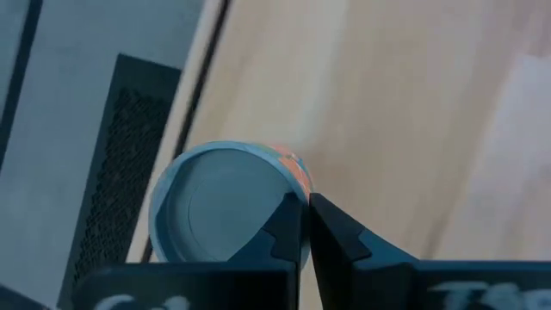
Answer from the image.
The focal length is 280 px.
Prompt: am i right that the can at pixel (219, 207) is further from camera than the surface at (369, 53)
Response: No

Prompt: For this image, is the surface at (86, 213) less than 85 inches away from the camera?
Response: Yes

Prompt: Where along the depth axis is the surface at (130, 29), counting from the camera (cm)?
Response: Around 99.6 centimetres

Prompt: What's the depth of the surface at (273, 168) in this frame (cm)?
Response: Around 11.3 centimetres

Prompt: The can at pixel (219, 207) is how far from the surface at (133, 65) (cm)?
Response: Around 102.9 centimetres

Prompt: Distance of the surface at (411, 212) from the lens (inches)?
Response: Around 7.2 inches

